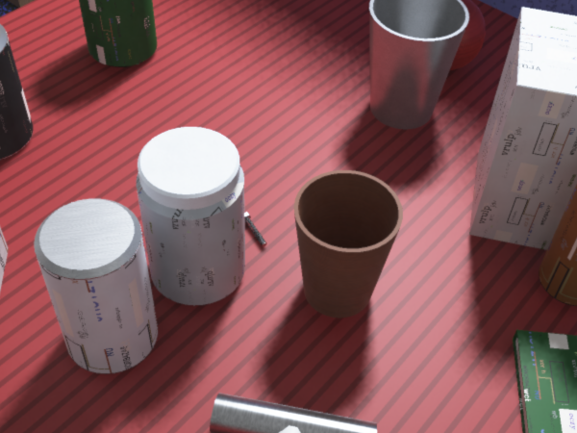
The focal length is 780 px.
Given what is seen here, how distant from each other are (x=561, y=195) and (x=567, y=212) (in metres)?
0.037

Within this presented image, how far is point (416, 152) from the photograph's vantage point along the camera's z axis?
2.403 feet

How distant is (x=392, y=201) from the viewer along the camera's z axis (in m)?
0.564

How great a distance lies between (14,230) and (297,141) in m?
0.261

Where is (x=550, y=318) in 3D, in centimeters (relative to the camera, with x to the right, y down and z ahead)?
(20.8, 8.1, 61.3)

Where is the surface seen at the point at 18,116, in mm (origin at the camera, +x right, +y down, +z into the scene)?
(-235, -87, 691)

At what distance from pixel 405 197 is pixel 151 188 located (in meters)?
0.260

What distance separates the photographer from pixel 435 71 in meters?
0.693

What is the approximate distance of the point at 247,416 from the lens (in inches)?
20.62

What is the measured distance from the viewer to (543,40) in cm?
57.7

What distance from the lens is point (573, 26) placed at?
0.591 m

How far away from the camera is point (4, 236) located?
65.1 centimetres

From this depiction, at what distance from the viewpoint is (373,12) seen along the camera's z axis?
68.2 cm
